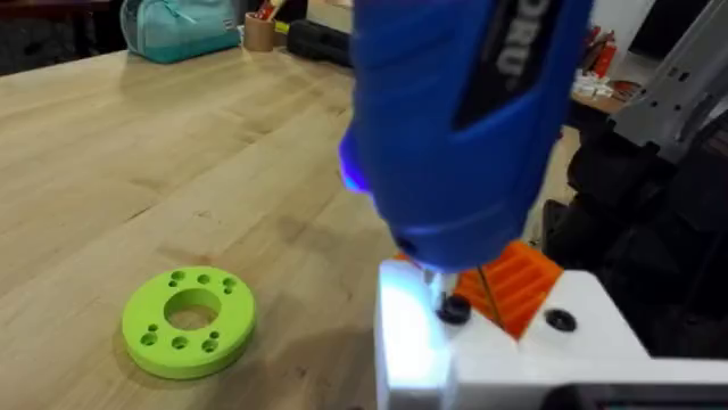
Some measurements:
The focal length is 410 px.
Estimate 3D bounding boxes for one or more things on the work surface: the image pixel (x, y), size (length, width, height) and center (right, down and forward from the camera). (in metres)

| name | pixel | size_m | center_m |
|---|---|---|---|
| lime green plastic ring | [162, 350] | [0.087, 0.084, 0.021] | [-0.125, 0.086, 0.301] |

